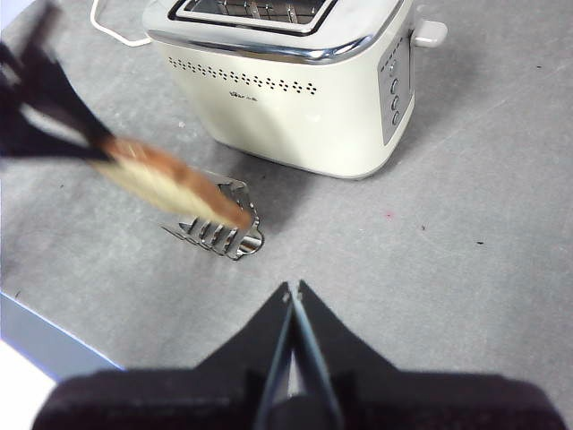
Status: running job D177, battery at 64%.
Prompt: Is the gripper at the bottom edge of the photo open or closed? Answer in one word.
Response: Closed

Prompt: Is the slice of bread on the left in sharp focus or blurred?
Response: The slice of bread is blurred.

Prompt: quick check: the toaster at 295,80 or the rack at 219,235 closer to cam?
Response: toaster

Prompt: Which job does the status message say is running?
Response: The status message says job D177 is running.

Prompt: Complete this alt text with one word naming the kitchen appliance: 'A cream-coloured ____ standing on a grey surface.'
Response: Toaster

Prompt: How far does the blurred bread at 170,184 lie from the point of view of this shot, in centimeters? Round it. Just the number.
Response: 32

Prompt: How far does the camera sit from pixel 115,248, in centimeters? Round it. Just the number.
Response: 50

